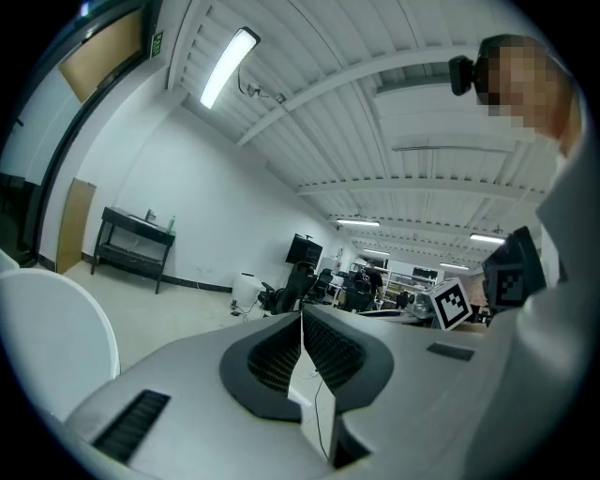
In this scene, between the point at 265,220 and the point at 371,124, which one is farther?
the point at 265,220

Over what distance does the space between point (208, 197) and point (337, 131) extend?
86.28 inches

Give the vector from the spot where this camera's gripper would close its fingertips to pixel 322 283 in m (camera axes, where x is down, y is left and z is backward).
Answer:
(1.133, -0.549, -3.420)

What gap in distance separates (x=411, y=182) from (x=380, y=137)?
0.910 m

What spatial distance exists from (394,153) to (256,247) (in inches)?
113.61

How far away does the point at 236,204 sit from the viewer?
2.420 m

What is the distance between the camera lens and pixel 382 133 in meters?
1.356

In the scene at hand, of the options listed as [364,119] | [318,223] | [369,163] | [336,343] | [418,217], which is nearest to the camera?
[336,343]

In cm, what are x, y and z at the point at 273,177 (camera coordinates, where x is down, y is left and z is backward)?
(-129.9, 58.5, -288.3)

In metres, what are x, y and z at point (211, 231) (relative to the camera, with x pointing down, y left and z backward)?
(-0.113, 1.504, -2.159)

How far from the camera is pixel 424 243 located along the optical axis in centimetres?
362.0

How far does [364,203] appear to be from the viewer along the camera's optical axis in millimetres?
3136

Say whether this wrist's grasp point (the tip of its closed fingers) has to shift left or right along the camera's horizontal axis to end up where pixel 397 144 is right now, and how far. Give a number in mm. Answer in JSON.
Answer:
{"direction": "right", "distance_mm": 1030}

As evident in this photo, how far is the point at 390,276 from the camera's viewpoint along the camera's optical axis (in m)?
4.348

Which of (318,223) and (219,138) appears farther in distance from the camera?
(318,223)

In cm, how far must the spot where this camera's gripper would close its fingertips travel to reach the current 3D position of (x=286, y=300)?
167.6

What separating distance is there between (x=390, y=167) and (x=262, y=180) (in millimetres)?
2331

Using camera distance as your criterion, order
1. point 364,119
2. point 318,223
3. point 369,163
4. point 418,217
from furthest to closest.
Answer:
point 318,223 > point 418,217 > point 369,163 > point 364,119

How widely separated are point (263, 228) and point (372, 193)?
2.369m

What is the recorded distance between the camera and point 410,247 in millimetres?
4090

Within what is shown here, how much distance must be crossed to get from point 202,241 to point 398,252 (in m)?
5.662

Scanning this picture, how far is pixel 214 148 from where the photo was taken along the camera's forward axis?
1.928 meters

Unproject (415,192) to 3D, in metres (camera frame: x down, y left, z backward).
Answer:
(-0.808, -2.058, -2.052)

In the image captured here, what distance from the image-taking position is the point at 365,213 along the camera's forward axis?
356.0 cm

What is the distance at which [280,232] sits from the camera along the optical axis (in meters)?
3.263

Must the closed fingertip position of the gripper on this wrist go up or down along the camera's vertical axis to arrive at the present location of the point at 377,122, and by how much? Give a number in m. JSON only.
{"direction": "up", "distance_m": 1.391}

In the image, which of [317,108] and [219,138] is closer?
[317,108]
